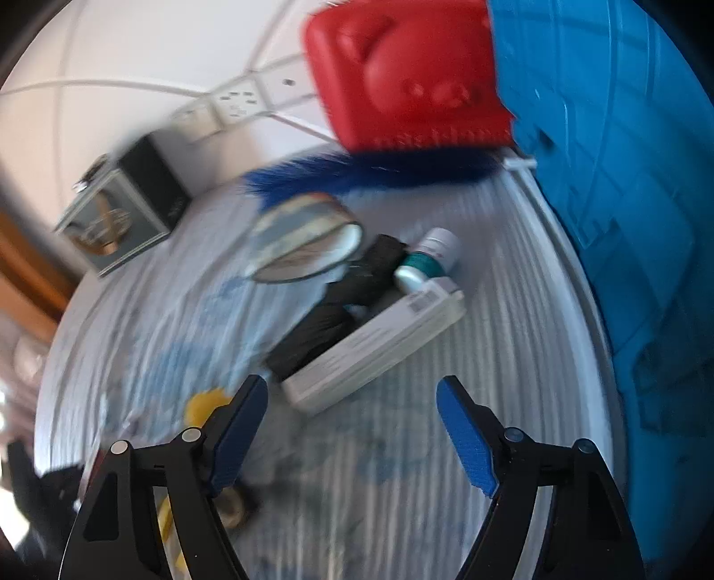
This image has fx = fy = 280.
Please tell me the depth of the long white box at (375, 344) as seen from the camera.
0.168 m from the camera.
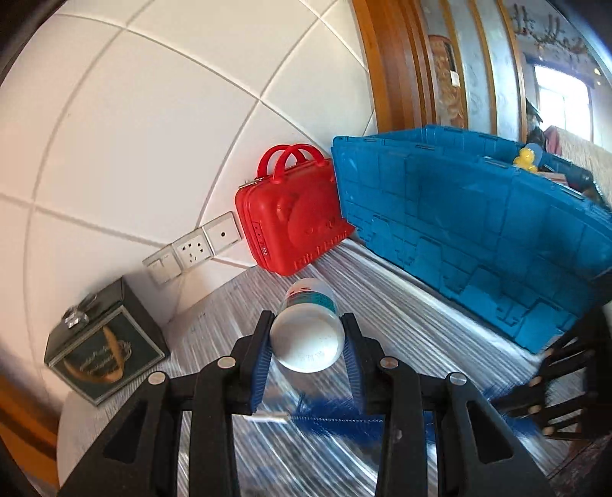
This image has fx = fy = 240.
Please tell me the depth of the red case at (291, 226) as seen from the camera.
0.487 m from the camera.
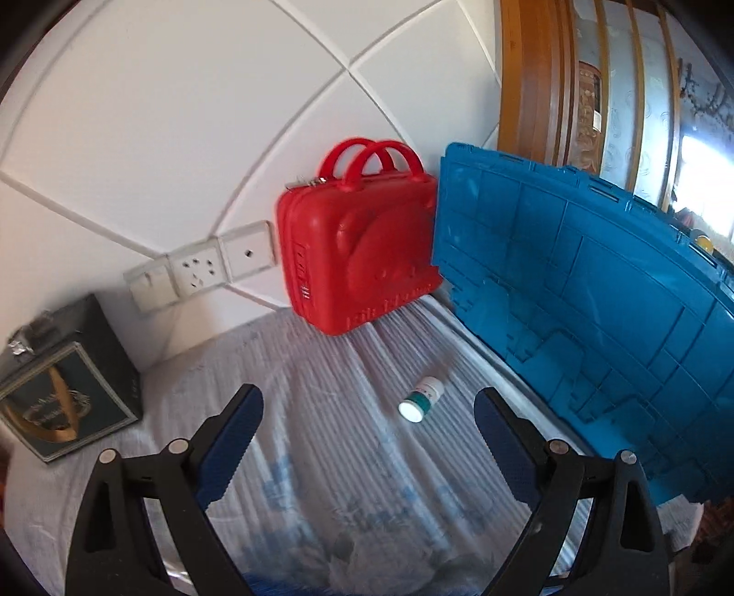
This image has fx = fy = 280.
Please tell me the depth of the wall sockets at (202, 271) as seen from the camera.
0.369 m from the camera.
